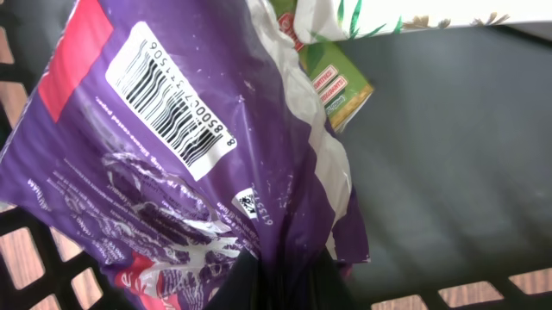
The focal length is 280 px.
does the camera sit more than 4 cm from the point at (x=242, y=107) Yes.
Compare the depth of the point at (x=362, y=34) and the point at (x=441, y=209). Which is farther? The point at (x=441, y=209).
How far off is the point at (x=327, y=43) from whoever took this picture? Approximately 11.6 cm.
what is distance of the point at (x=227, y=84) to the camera Approximately 6.9 cm.
